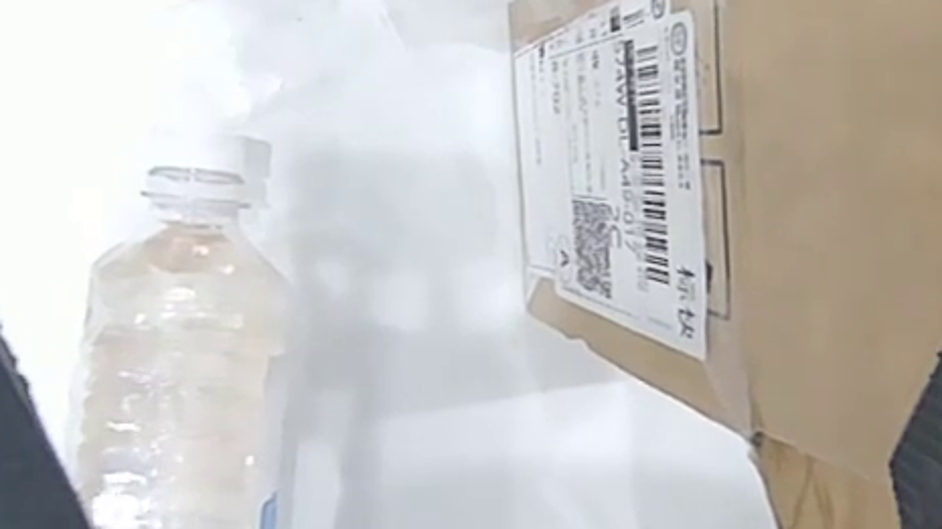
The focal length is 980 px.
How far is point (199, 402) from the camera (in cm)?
29.7
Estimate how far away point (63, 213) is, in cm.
31.0
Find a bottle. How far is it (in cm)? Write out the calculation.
Location: (187, 323)
Edges: (77, 433), (276, 446)
Apparent size = √((276 - 77)² + (446 - 433)²) = 199 px
Real size ≈ 6.5 cm
Distance = focal length · real size / apparent size = 980 · 6.5 / 199 = 32.0 cm
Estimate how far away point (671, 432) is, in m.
0.37
